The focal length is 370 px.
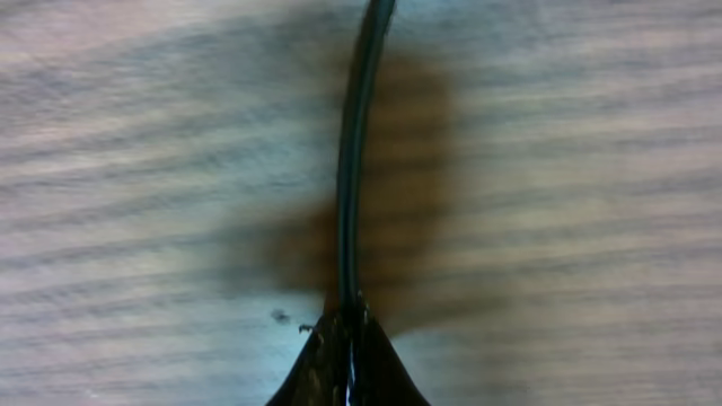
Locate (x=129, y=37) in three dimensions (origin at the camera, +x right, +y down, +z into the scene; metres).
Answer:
(-0.048, -0.034, 0.076)

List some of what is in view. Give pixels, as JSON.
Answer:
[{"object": "separate thin black cable", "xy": [352, 169]}]

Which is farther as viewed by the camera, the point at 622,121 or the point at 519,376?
the point at 519,376

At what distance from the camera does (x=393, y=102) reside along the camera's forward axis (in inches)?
3.14

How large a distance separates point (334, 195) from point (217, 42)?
0.041 m

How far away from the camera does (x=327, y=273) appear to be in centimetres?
9.2

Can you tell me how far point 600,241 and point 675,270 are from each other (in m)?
0.022

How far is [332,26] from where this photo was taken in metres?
0.076

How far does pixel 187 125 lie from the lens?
0.268 ft

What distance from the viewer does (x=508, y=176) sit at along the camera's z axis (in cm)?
8.4

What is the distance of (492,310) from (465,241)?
21 millimetres

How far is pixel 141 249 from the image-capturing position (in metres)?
0.090

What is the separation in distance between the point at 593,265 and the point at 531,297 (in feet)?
0.056

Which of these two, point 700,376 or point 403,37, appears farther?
point 700,376

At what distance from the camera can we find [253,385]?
102mm

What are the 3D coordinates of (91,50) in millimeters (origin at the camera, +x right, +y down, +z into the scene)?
(-57, -32, 77)

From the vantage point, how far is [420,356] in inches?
3.91
